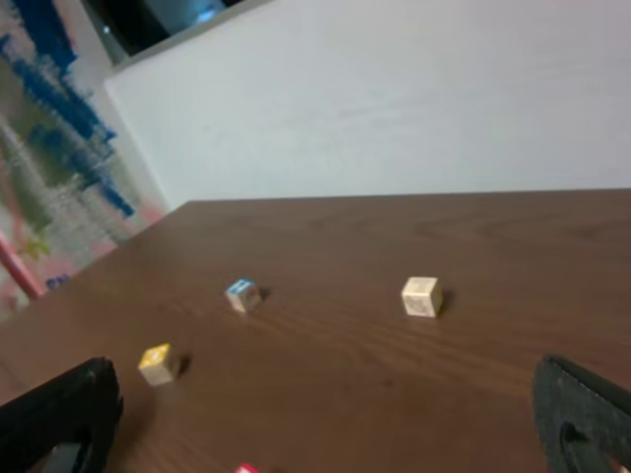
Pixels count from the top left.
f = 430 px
width (the block @ (421, 291)) - 4.0 centimeters
